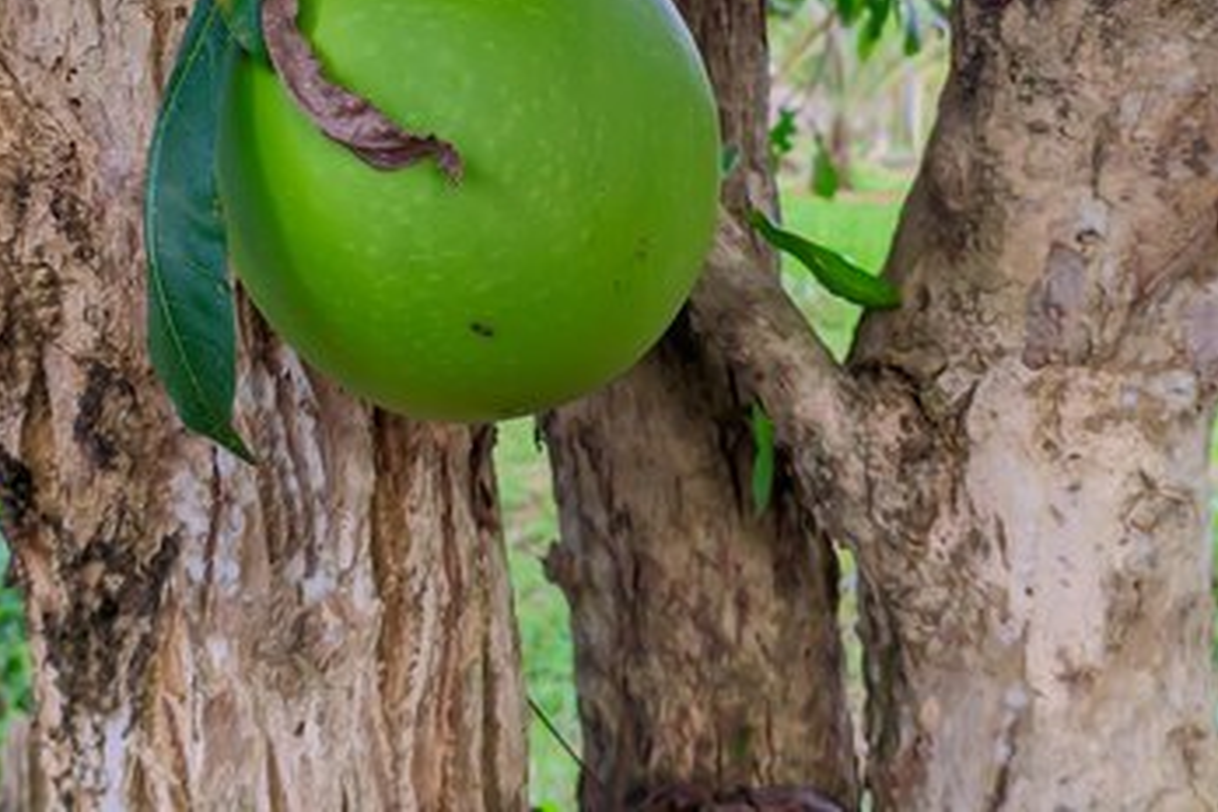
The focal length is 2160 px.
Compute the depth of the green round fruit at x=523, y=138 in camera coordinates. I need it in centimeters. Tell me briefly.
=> From the viewpoint of this photo, the green round fruit at x=523, y=138 is 69.1 cm away.
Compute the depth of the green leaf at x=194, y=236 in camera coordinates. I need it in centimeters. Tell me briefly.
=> From the viewpoint of this photo, the green leaf at x=194, y=236 is 69.5 cm away.
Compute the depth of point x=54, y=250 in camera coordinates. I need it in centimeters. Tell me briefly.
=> From the viewpoint of this photo, point x=54, y=250 is 82.3 cm away.
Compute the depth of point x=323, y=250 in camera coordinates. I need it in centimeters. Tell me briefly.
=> From the viewpoint of this photo, point x=323, y=250 is 70.5 cm away.
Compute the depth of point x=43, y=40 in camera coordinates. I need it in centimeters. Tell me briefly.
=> From the viewpoint of this photo, point x=43, y=40 is 81.5 cm away.
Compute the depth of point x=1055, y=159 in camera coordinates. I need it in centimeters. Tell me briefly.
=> From the viewpoint of this photo, point x=1055, y=159 is 84.8 cm away.
